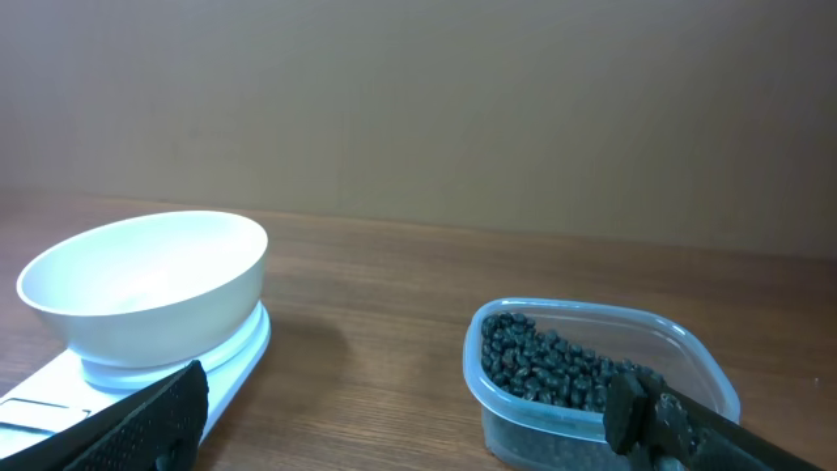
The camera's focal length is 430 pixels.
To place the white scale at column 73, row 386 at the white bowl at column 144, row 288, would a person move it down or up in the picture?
up
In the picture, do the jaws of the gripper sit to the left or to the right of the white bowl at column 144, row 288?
right
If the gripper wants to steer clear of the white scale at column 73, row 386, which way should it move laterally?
right
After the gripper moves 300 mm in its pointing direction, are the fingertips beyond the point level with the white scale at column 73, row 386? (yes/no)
Yes.
